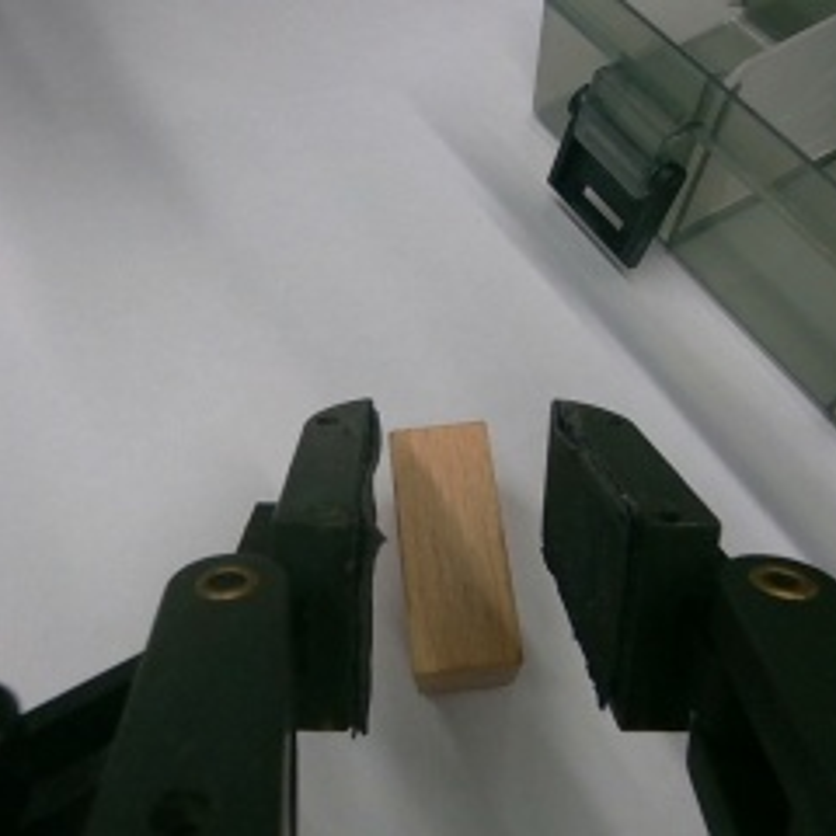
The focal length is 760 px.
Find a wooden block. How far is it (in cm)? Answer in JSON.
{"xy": [447, 520], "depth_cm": 10.7}
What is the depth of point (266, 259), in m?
0.16
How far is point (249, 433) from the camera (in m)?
0.14
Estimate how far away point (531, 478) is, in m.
0.14
